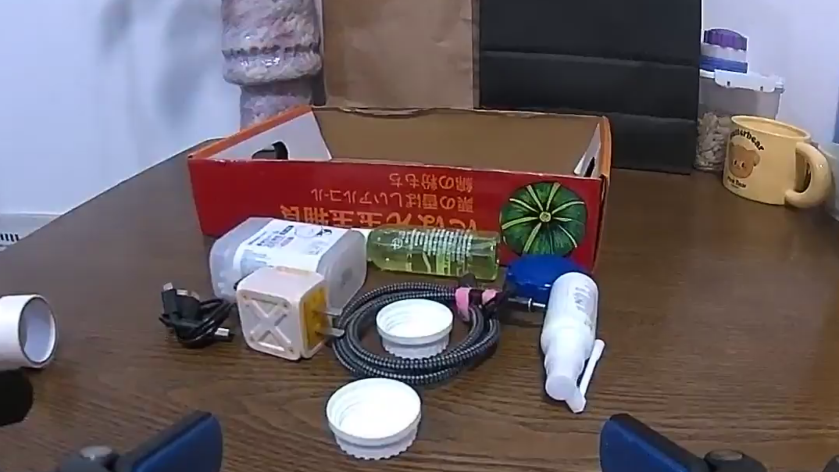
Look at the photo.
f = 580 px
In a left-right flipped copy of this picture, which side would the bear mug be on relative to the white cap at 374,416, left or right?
left
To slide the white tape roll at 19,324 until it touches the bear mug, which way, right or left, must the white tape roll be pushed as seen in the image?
right
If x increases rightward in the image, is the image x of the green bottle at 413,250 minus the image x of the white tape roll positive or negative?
positive
